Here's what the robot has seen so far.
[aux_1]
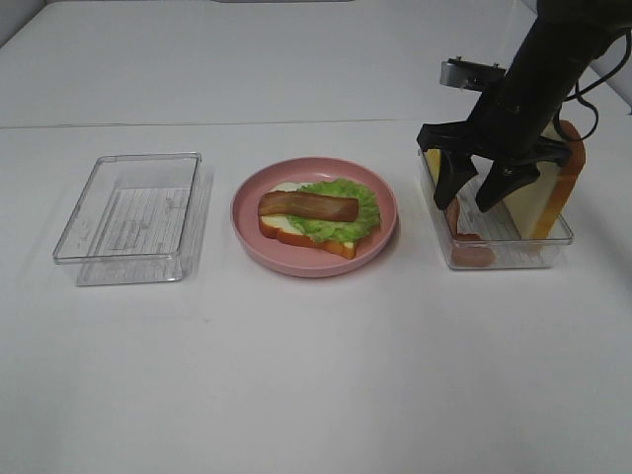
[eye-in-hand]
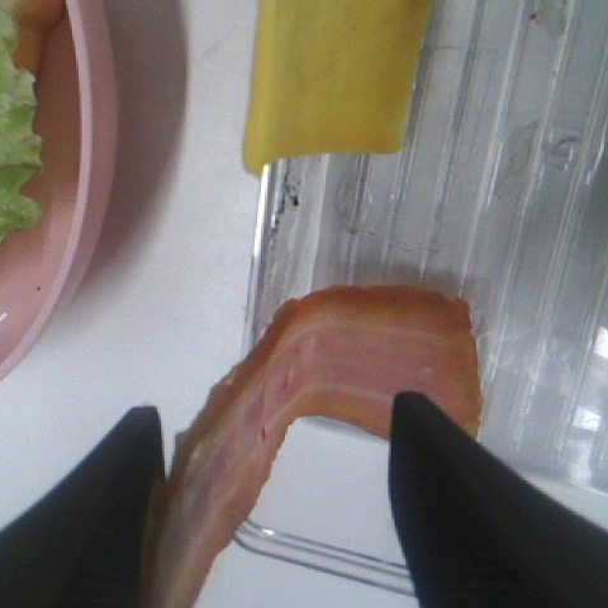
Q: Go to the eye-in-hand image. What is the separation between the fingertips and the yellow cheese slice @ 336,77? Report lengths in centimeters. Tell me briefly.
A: Around 8.1 centimeters, I'd say.
